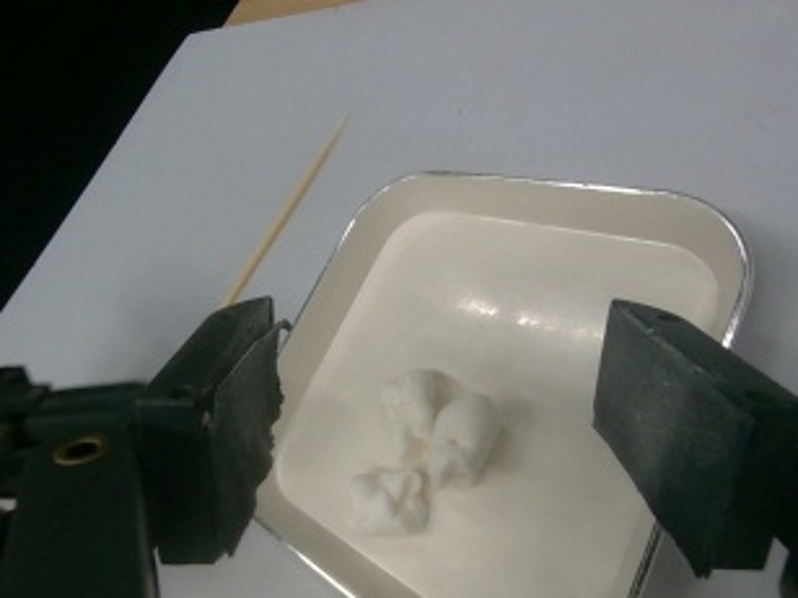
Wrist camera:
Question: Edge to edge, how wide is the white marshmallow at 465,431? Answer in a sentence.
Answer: The width across the white marshmallow at 465,431 works out to 0.018 m.

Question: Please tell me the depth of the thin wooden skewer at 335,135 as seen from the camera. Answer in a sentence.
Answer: By my estimate, the thin wooden skewer at 335,135 is 0.317 m from the camera.

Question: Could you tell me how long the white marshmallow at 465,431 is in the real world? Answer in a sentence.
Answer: The estimate for the length of the white marshmallow at 465,431 is 0.030 m.

